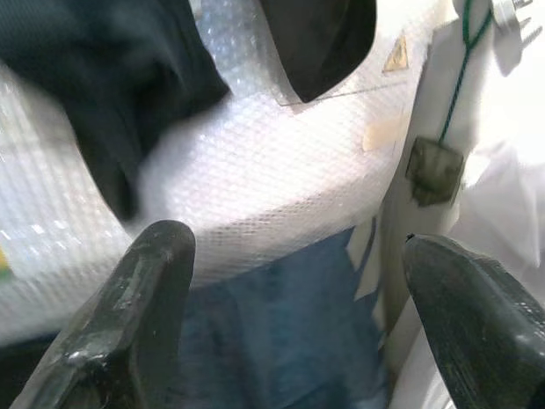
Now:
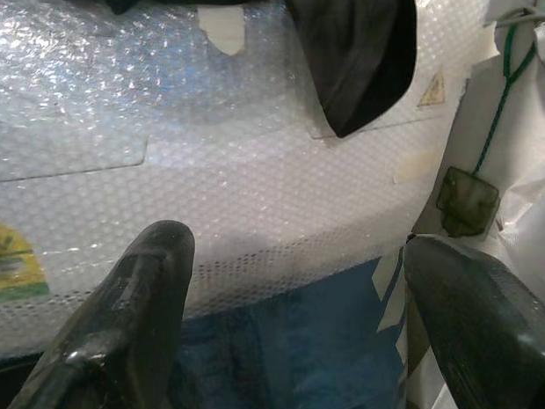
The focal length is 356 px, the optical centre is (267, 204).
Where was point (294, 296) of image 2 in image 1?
[271, 269]
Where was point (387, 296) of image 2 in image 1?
[362, 265]
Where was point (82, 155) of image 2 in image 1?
[37, 123]
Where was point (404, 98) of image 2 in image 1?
[369, 64]
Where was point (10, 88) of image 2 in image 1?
out of view
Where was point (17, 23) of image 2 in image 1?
out of view
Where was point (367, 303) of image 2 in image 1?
[344, 273]
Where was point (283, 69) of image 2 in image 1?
[243, 34]
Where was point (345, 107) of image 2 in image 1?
[310, 70]
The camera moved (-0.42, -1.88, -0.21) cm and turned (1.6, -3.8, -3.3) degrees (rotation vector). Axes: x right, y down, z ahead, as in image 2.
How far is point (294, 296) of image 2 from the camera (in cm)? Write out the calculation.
In image 1: (271, 269)
Lens distortion: small
Without the rotation = (271, 269) rotated by (-1.6, 3.8, 3.3) degrees = (291, 280)
Shift in y = 280 − 296 = -16 px
Pixels from centre = 280 − 204 = 76 px
Depth = (focal length × move down − pixels from centre × move ahead) / shift = (356 × (-1.88) − 76 × (-0.21)) / (-16) = (-669.28 − (-15.96)) / (-16) = -653.32 / (-16) = 40.8 cm
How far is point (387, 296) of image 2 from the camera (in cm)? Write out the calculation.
In image 1: (362, 265)
Lens distortion: small
Without the rotation = (362, 265) rotated by (-1.6, 3.8, 3.3) degrees = (384, 283)
Shift in y = 283 − 296 = -13 px
Pixels from centre = 283 − 204 = 79 px
Depth = (focal length × move down − pixels from centre × move ahead) / shift = (356 × (-1.88) − 79 × (-0.21)) / (-13) = (-669.28 − (-16.59)) / (-13) = -652.69 / (-13) = 50.2 cm
